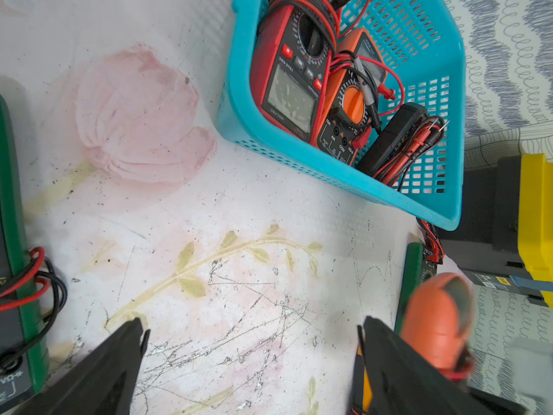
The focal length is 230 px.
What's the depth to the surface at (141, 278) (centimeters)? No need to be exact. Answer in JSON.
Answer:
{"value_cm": 18}
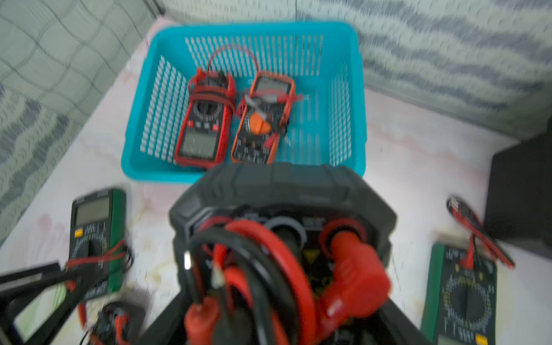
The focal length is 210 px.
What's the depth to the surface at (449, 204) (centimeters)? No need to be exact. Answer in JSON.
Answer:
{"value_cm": 35}
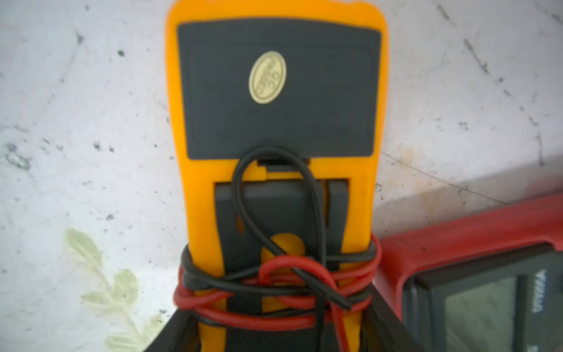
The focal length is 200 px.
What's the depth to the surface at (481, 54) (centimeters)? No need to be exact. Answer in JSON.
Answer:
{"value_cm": 9}
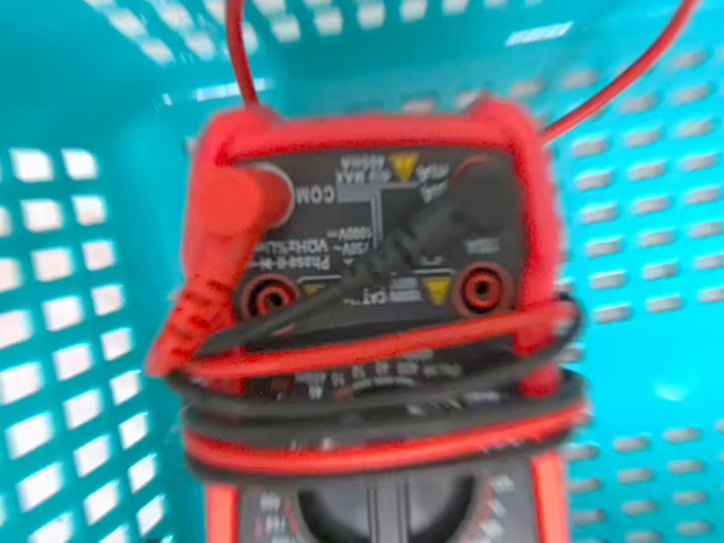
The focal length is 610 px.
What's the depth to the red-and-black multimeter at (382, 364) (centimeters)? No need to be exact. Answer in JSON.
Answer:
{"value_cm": 11}
